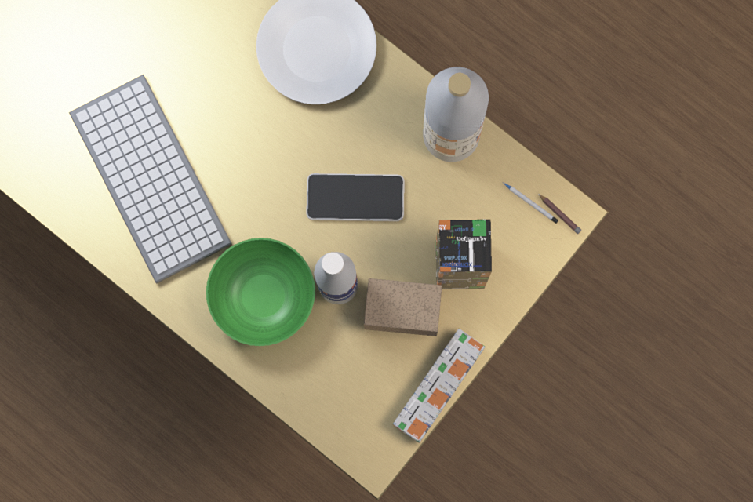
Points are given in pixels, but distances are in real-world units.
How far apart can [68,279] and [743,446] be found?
4.480 feet

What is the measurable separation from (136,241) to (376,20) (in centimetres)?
100.4

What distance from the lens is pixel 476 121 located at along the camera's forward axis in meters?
2.274

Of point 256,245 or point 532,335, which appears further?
point 532,335

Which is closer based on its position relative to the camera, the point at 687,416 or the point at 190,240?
the point at 190,240

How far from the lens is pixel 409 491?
3.152 metres

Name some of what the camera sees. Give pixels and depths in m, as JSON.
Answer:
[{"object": "phone", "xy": [355, 197], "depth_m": 2.488}, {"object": "box", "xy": [463, 253], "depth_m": 2.284}]

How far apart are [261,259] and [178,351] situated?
78.1cm

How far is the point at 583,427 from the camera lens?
3.167 metres

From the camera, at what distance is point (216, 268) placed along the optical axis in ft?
7.989

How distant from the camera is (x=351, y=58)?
8.279 ft

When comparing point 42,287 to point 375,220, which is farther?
point 42,287

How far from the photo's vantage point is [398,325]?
7.859ft

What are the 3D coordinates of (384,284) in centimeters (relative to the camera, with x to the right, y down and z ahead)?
(1.2, 4.9, 240.5)

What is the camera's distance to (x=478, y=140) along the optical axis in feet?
8.062

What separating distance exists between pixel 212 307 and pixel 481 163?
1.533 ft

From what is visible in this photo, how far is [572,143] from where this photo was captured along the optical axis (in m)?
3.252

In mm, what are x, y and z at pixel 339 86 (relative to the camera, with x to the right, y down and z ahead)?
(-58, -254, 2509)
